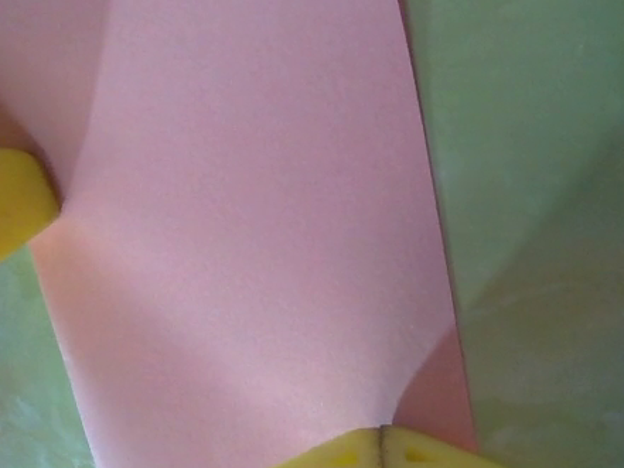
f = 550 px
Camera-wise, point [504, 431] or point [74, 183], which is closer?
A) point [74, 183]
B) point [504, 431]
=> B
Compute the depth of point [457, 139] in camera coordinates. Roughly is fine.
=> 3 inches.
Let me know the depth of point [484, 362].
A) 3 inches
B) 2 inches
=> A
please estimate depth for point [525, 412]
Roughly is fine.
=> 3 inches.
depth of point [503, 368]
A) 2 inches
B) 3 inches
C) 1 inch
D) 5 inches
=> B
